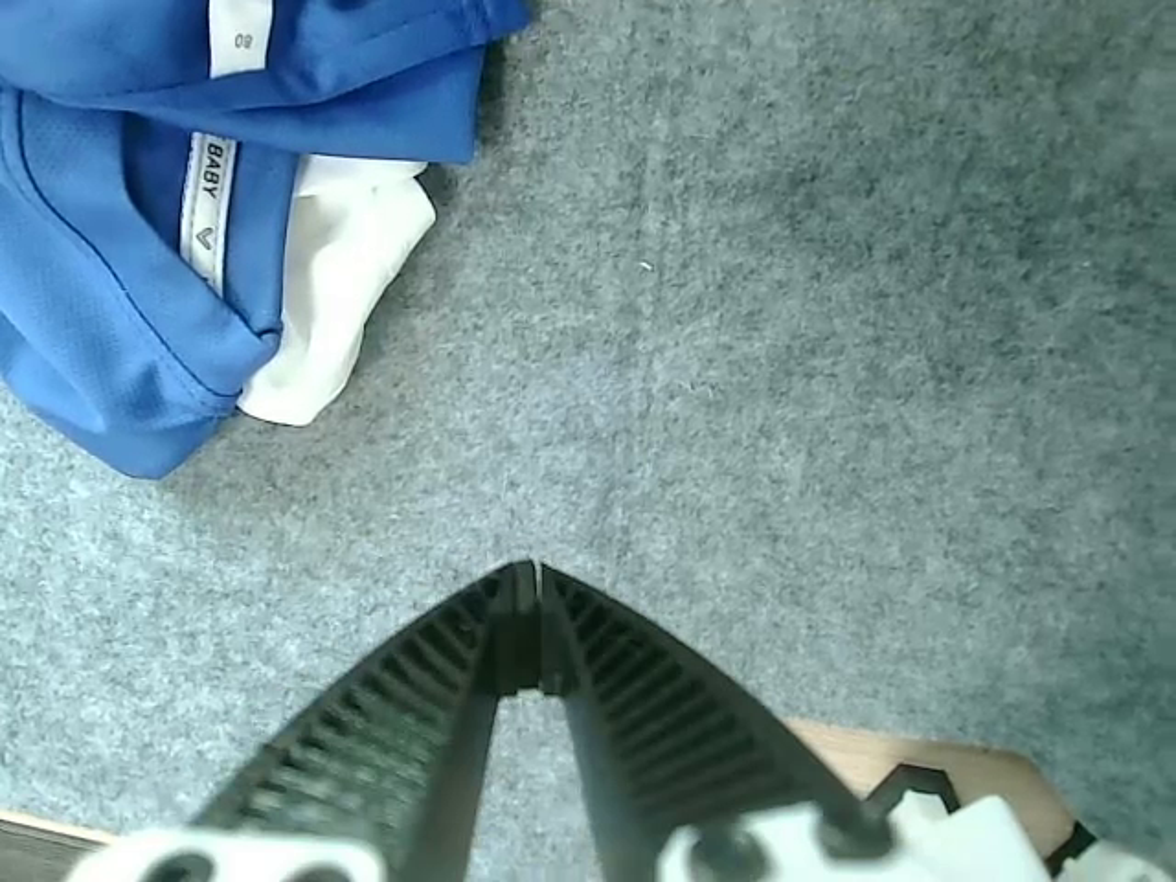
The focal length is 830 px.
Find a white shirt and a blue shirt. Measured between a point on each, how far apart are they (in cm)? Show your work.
White shirt: at (340, 276), depth ≈ 22.2 cm
Blue shirt: at (129, 276), depth ≈ 20.5 cm
Difference across the image ≈ 4.7 cm
Depth difference = 22.2 − 20.5 = 1.7 cm
Distance = √(difference across the image² + depth difference²) = √(4.7² + 1.7²) = 5.0 cm
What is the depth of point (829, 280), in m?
0.224
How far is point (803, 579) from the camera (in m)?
0.240
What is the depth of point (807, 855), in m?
0.073
